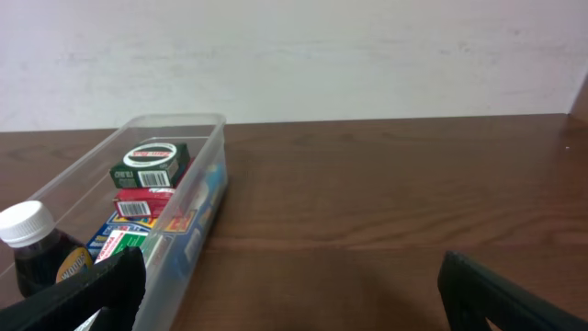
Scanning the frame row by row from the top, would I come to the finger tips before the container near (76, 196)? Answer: No.
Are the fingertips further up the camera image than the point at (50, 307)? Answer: Yes.
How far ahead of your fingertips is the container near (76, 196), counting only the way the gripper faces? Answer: 19.0 cm from the fingertips.
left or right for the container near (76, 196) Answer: I'm going with left.
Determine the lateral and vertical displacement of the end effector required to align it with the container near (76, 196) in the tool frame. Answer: The gripper should go 22.3 cm to the left and 8.5 cm down.
